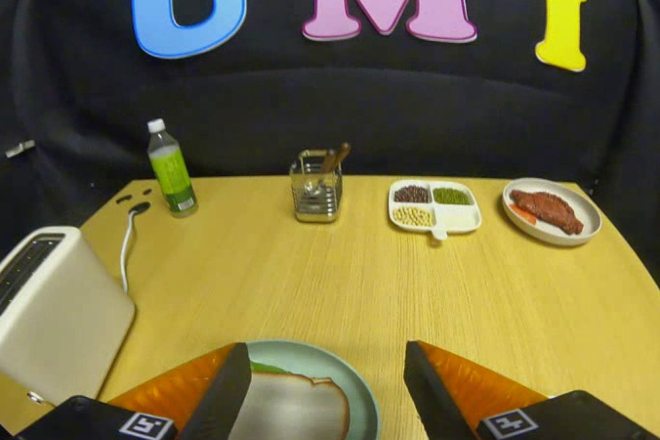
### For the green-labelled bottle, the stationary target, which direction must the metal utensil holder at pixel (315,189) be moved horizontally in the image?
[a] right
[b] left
b

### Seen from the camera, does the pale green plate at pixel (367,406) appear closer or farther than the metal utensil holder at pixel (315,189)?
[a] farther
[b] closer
b

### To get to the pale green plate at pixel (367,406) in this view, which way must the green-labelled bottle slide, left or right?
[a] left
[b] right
b

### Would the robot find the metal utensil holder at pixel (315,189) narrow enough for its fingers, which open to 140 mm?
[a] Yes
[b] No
a

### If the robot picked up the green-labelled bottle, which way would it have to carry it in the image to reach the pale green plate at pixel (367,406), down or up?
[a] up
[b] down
b

